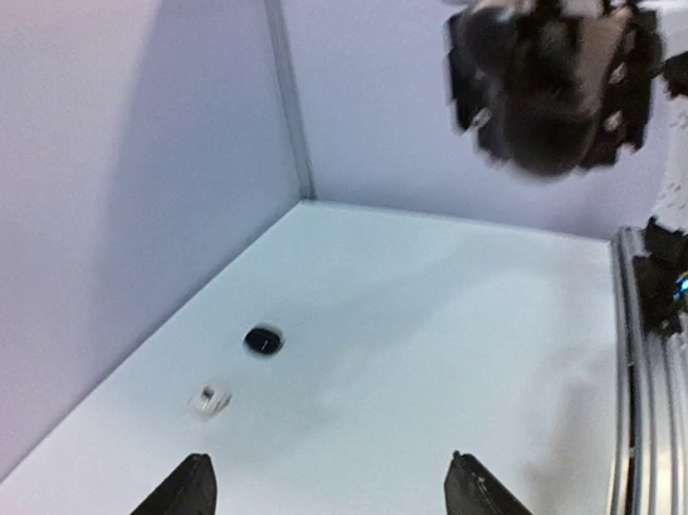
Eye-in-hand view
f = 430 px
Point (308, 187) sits 105.1 centimetres from the camera.
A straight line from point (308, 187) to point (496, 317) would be 60.4 centimetres long.
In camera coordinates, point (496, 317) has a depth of 60.4 centimetres.
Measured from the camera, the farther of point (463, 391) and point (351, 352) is point (351, 352).
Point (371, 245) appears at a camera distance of 80.7 centimetres.
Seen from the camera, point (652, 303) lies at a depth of 55.7 centimetres.
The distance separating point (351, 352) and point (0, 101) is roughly 57.0 centimetres.
